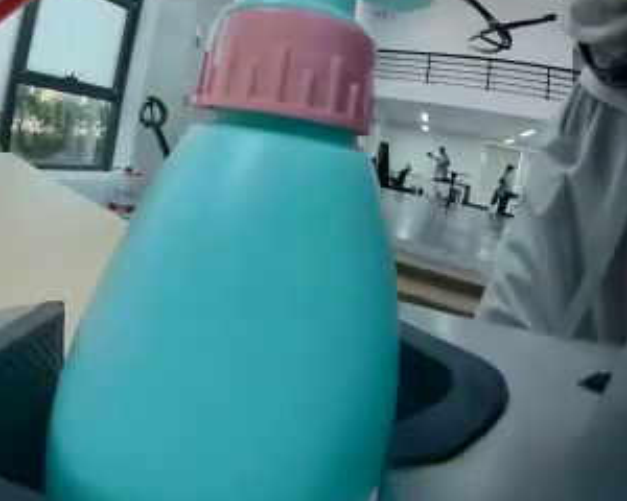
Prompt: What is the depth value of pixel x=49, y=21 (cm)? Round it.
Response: 118 centimetres.

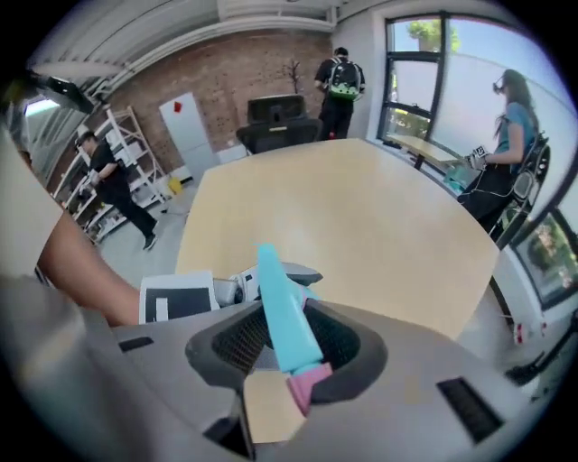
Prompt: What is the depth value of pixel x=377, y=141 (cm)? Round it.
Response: 175 centimetres.

